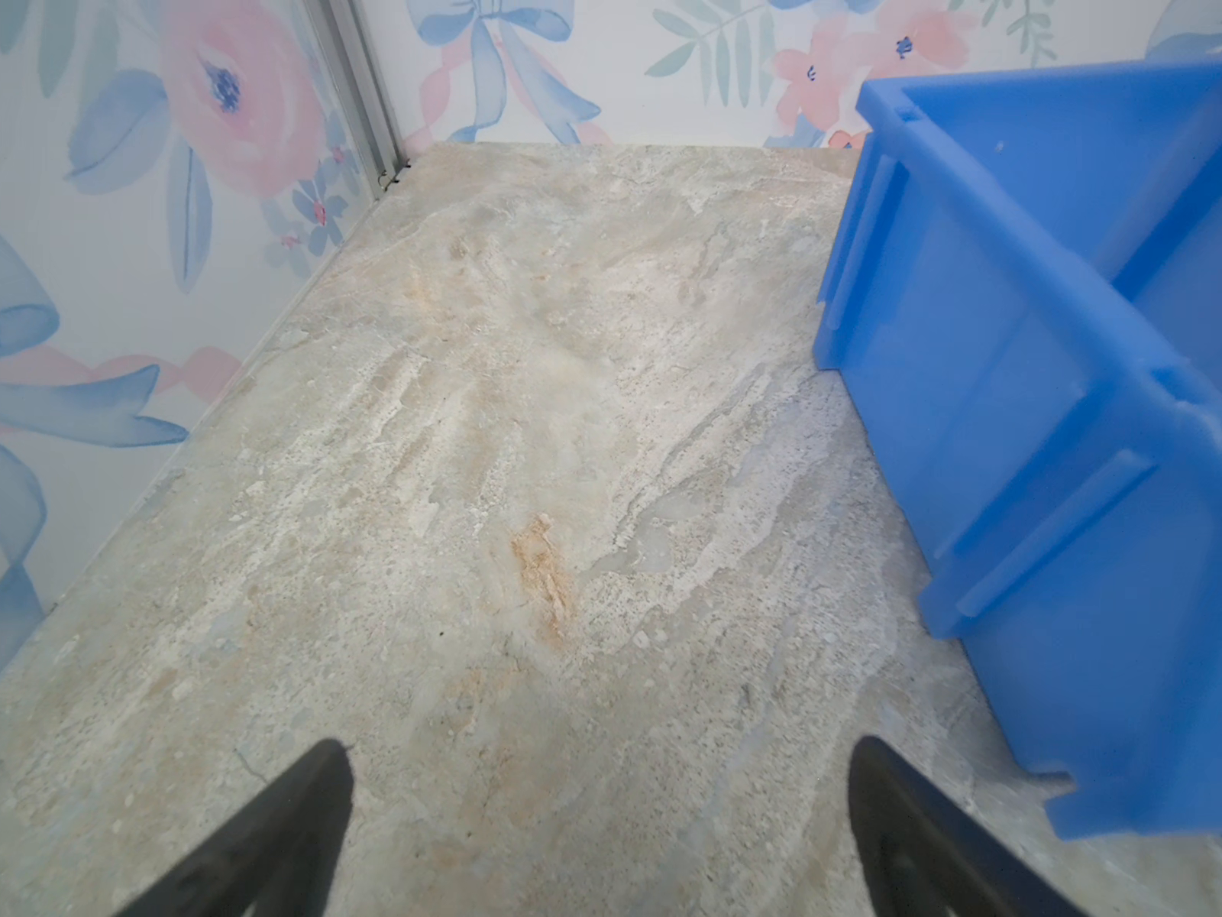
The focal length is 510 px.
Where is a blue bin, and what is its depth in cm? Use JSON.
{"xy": [1082, 338], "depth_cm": 12.1}
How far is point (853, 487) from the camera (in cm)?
22.8
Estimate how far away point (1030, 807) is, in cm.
15.6
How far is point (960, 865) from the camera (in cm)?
6.6
